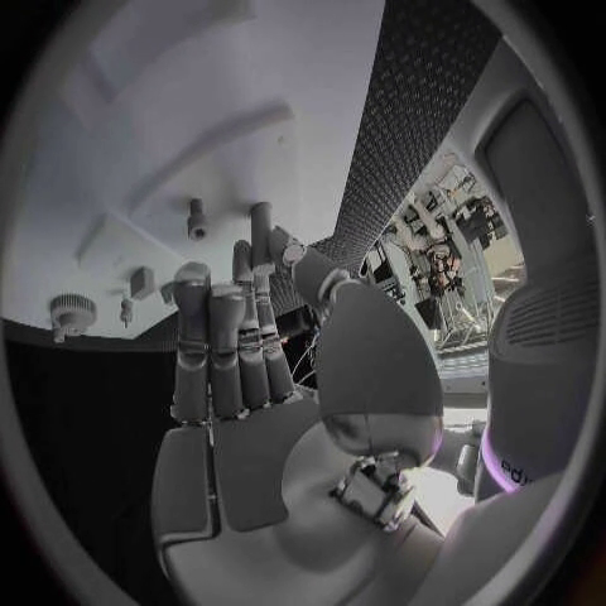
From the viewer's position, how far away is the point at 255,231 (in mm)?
113

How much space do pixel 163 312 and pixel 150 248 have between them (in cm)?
14.3

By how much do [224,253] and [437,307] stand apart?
306.1cm

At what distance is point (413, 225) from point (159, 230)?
2.79m

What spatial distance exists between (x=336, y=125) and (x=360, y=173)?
0.222 feet

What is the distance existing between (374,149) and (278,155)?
9.1cm

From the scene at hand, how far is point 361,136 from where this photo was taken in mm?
105

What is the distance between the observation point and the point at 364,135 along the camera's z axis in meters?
0.10

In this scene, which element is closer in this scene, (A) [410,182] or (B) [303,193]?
(B) [303,193]

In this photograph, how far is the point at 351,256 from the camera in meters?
0.36

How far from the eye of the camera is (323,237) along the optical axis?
229 mm

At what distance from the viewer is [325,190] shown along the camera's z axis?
0.14 m

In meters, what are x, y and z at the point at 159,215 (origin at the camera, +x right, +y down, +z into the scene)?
(-0.089, -0.045, 0.082)

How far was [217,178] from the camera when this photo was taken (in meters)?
0.09

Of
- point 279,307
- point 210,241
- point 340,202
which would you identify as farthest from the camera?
point 279,307

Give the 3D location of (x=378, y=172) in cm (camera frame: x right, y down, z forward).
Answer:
(8.4, -11.0, 14.8)

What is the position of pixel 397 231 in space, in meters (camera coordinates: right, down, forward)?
(1.538, -0.895, 2.313)

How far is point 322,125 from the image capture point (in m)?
0.09

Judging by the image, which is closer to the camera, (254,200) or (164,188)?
(164,188)

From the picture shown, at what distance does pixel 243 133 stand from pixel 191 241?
0.268 feet

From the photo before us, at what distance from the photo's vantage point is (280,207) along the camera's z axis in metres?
0.14

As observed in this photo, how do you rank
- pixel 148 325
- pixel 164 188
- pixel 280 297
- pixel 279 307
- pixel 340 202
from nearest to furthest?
pixel 164 188, pixel 340 202, pixel 148 325, pixel 280 297, pixel 279 307

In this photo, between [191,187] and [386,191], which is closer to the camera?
[191,187]
